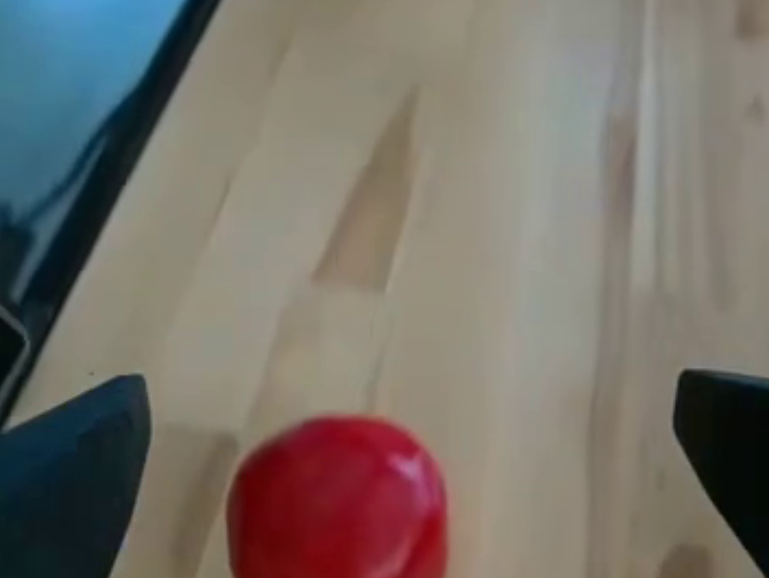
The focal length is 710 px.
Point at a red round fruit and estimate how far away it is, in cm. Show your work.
Pixel: (334, 504)
Edges: (229, 531), (445, 531)
Span in pixels = 445 − 229 = 216 px
Actual span ≈ 5.9 cm
Depth = focal length × actual span ÷ span in pixels = 710 × 5.9 ÷ 216 = 19.4 cm
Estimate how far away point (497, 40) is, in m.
0.354
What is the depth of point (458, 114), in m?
0.330
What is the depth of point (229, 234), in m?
0.306
